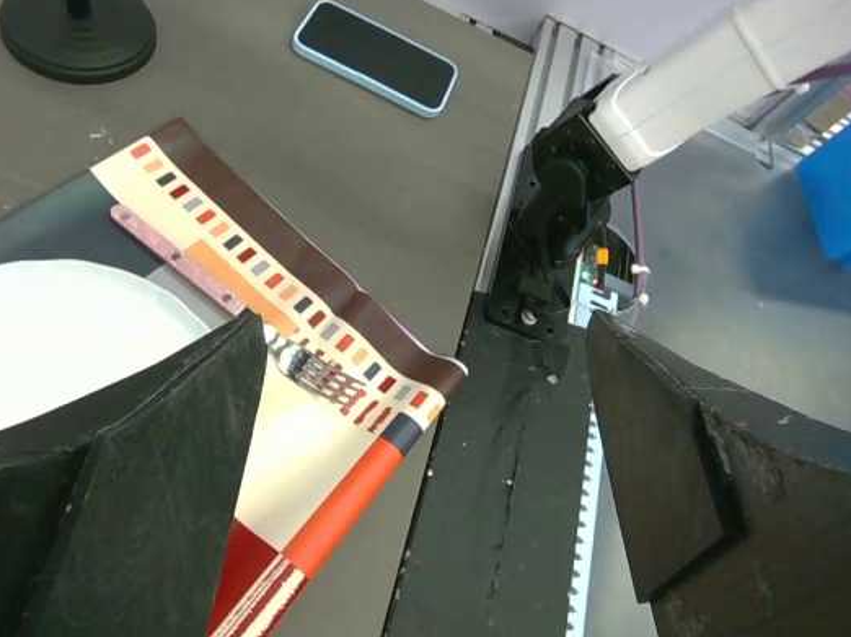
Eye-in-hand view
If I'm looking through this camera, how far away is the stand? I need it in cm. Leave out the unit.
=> 49.0
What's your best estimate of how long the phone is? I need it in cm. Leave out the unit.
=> 15.2
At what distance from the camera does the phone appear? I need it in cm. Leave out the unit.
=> 59.7
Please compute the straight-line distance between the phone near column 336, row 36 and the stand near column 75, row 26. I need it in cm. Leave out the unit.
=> 21.9
